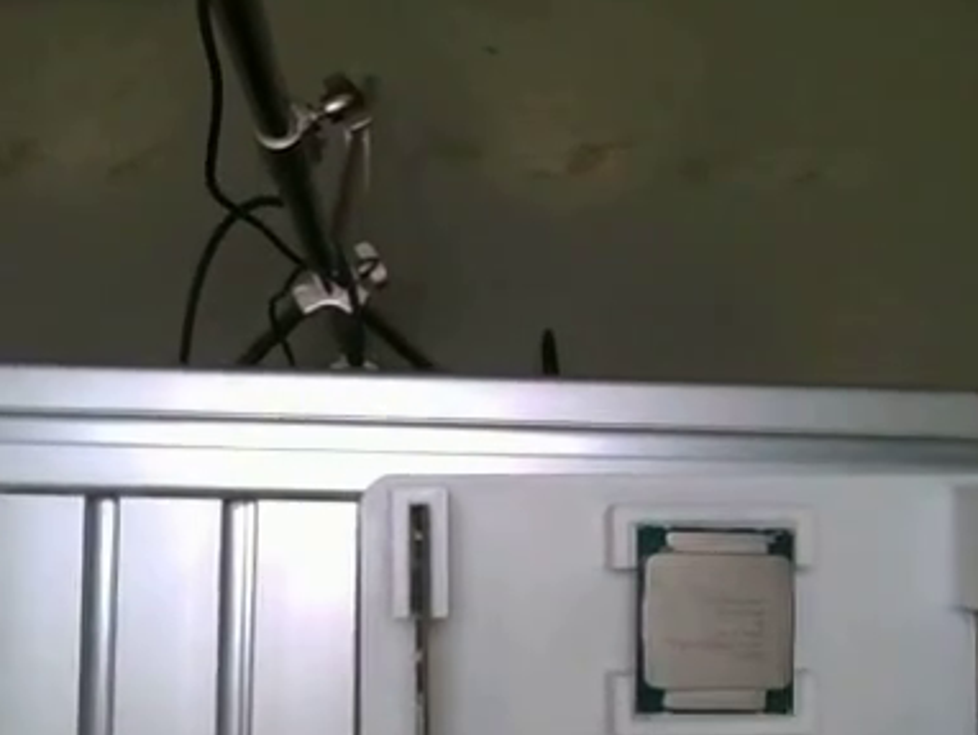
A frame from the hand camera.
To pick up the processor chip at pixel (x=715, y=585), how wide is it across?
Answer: 1.7 in
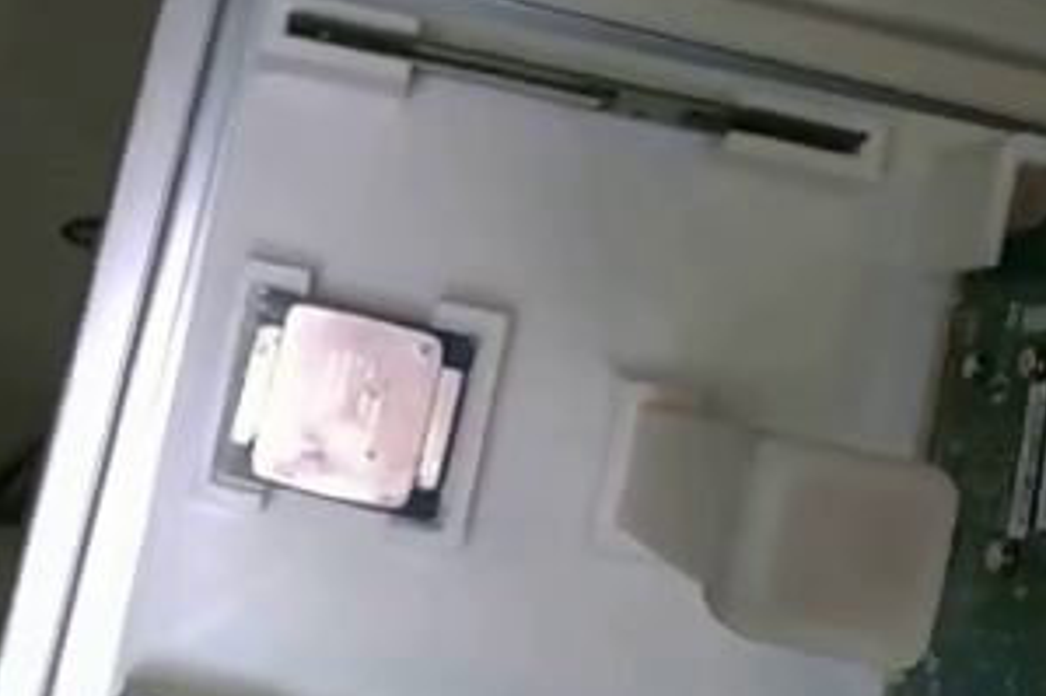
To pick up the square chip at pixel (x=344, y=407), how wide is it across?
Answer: 2.0 in
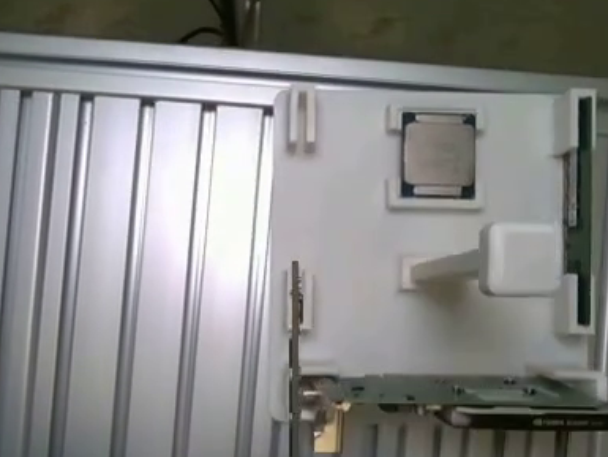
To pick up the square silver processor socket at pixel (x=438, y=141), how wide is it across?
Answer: 1.7 in
